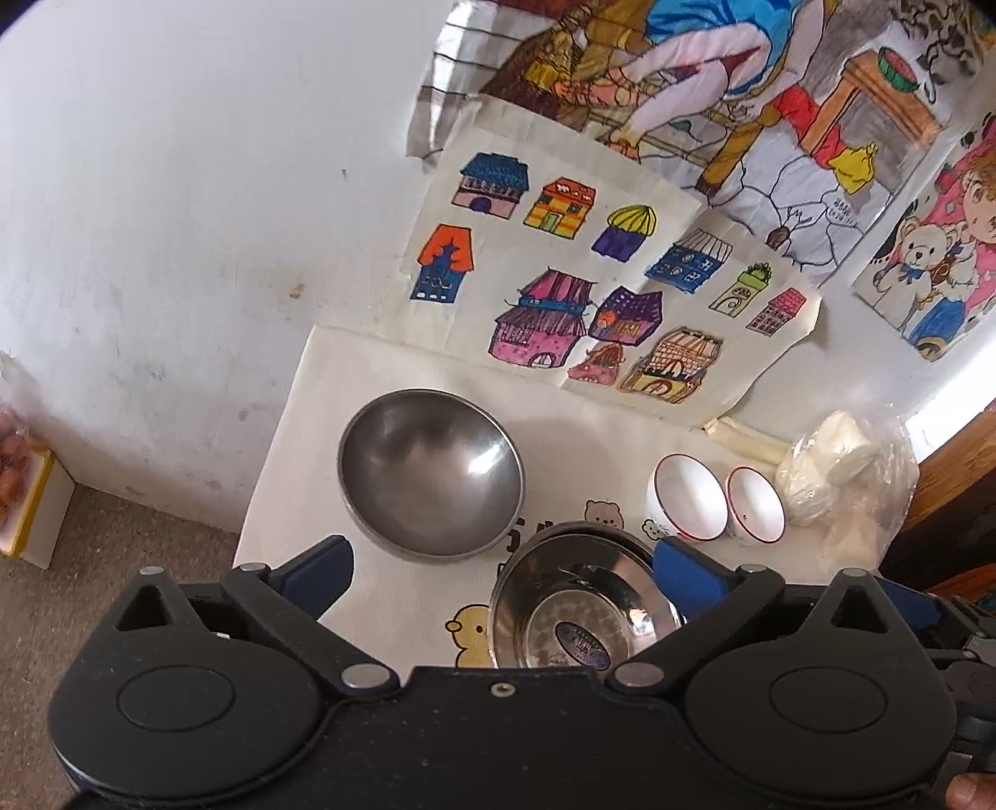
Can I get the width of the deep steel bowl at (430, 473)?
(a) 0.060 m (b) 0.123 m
(b)
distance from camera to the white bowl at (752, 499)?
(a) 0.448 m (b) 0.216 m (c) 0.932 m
(a)
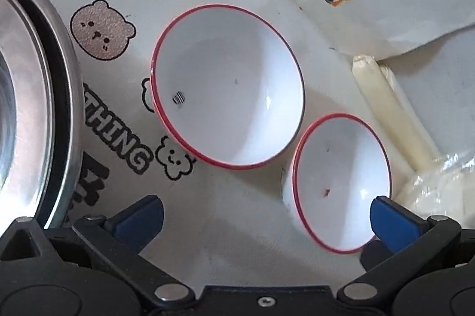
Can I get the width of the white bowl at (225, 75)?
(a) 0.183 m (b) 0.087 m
(b)
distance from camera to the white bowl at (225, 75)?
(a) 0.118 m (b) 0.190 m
(b)
